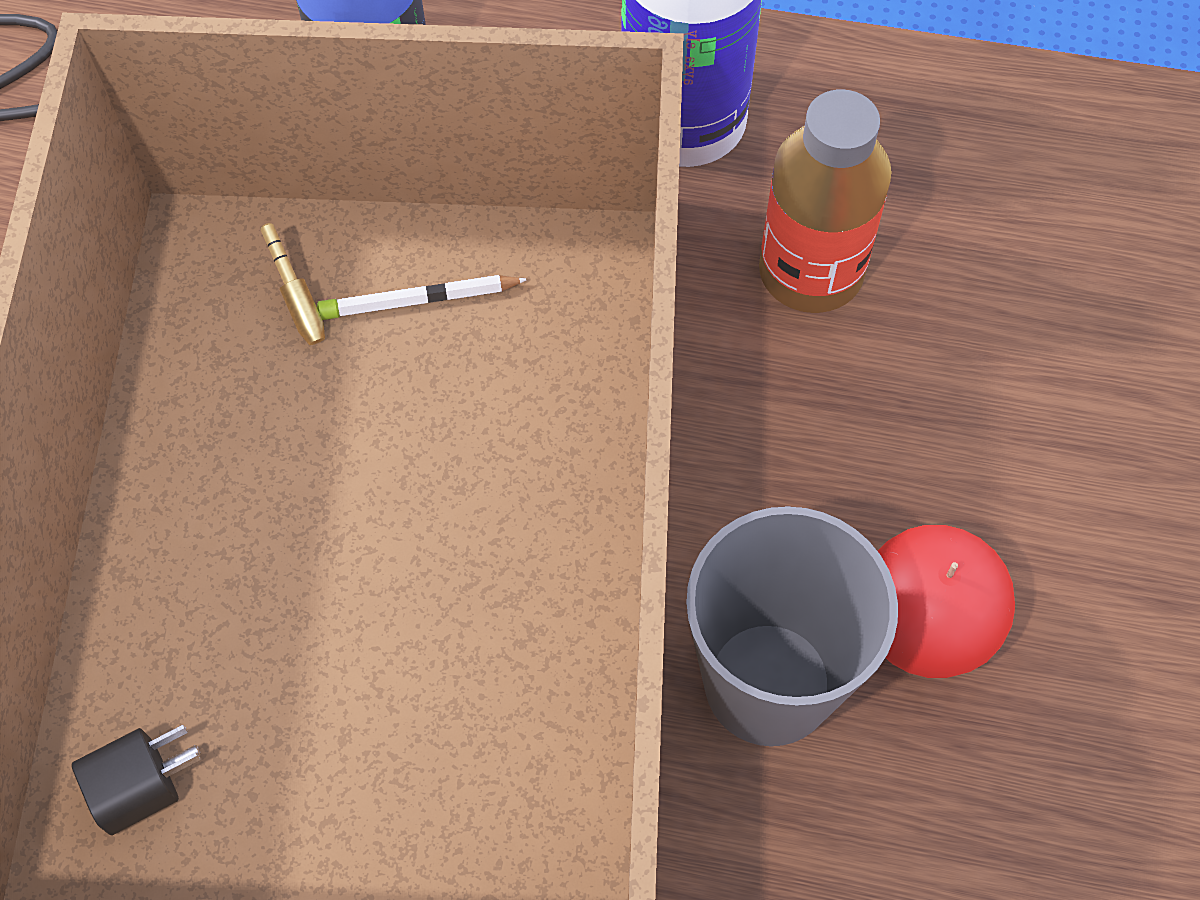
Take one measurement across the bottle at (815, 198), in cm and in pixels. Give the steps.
Physical span ≈ 4.8 cm
Edge pixels: (770, 191), (882, 210)
Apparent span = sqrt((882 - 770)^2 + (210 - 191)^2) = 114 px
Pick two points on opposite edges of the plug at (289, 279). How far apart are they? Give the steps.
Physical span ≈ 6.0 cm
Edge pixels: (265, 224), (317, 342)
Apparent span = sqrt((317 - 265)^2 + (342 - 224)^2) = 129 px
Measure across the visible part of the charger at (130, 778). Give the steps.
Physical span ≈ 4.7 cm
Edge pixels: (86, 802), (196, 745)
Apparent span = sqrt((196 - 86)^2 + (802 - 745)^2) = 124 px
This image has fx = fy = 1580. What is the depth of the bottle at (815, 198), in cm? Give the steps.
Distance = focal length * physical span / apparent span = 1580 * 4.8 / 114 = 66.5 cm
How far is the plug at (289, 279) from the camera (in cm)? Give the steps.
Distance = focal length * physical span / apparent span = 1580 * 6.0 / 129 = 73.5 cm
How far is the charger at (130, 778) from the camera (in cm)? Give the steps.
Distance = focal length * physical span / apparent span = 1580 * 4.7 / 124 = 59.9 cm
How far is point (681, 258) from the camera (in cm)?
75.0
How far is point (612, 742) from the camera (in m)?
0.65
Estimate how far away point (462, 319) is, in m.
0.73
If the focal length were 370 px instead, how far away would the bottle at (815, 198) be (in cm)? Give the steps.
Distance = focal length * physical span / apparent span = 370 * 4.8 / 114 = 15.6 cm
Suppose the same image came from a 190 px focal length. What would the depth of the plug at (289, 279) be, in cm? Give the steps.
Distance = focal length * physical span / apparent span = 190 * 6.0 / 129 = 8.8 cm
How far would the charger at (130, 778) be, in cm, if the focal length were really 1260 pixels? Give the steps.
Distance = focal length * physical span / apparent span = 1260 * 4.7 / 124 = 47.8 cm
